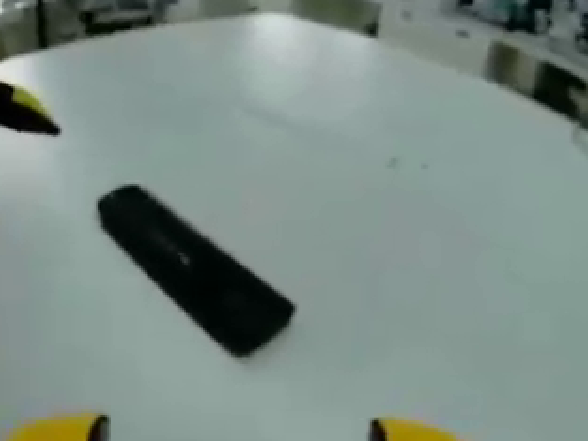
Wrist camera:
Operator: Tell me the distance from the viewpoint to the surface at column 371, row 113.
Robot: It's roughly 0.469 metres from the lens.
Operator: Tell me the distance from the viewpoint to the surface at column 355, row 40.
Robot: It's roughly 0.854 metres from the lens.
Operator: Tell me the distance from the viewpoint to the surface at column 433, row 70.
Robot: It's roughly 0.733 metres from the lens.
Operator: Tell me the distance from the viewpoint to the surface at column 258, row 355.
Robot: It's roughly 0.189 metres from the lens.
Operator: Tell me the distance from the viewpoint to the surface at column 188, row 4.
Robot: It's roughly 3.083 metres from the lens.
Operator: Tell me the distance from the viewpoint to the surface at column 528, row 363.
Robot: It's roughly 0.204 metres from the lens.
